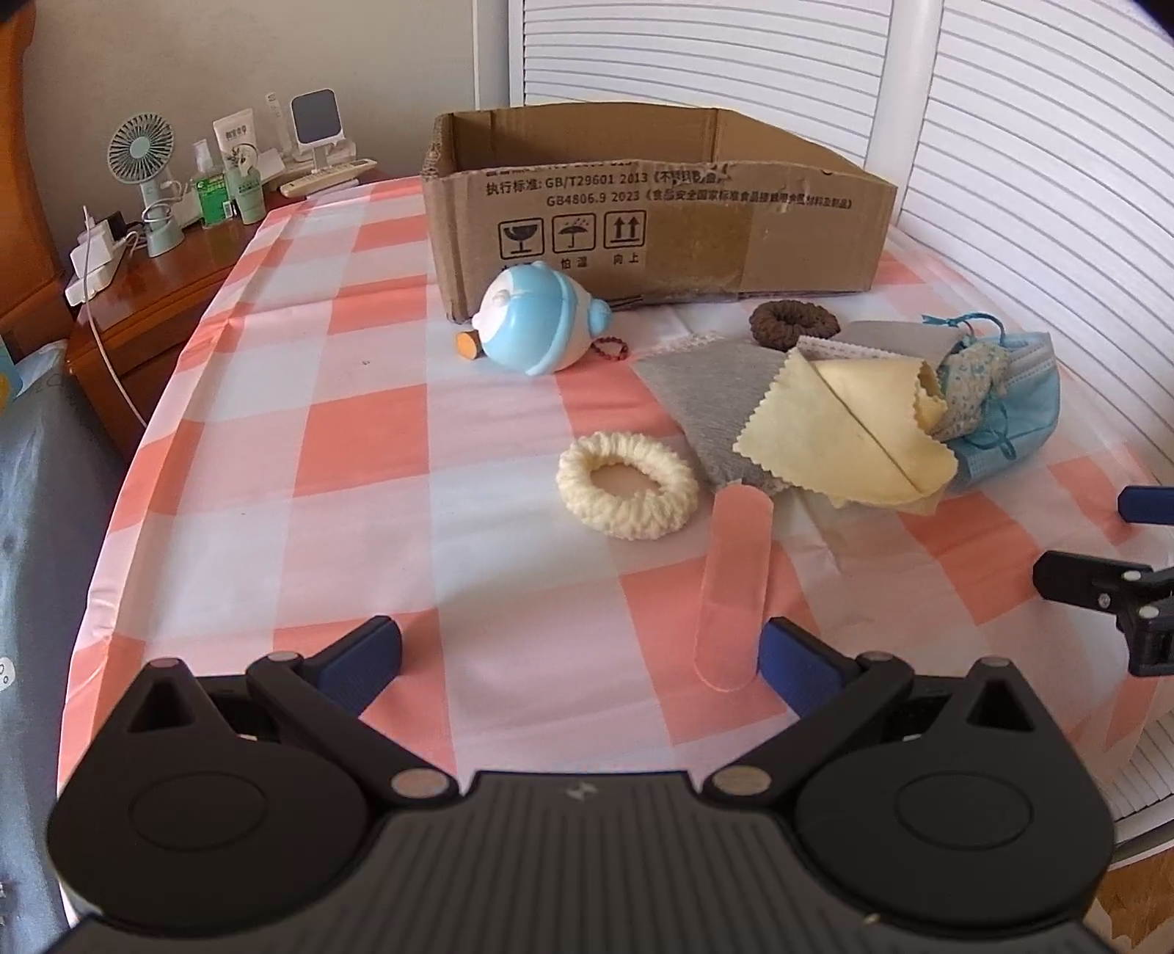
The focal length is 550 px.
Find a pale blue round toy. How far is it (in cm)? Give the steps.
Location: (536, 323)
Opposite edges: (506, 366), (569, 277)
Size in the image = sqrt((569 - 506)^2 + (366 - 277)^2) = 109 px
Real size ≈ 4.4 cm
Depth = focal length * real size / size in the image = 550 * 4.4 / 109 = 22.2 cm
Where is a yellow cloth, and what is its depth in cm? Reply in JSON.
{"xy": [837, 428], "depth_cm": 17.7}
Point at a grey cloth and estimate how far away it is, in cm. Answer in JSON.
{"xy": [711, 385], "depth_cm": 20.3}
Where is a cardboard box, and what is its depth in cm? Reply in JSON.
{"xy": [654, 203], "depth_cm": 22.8}
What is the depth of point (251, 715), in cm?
8.1
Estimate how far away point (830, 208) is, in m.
0.243
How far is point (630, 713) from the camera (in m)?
0.138
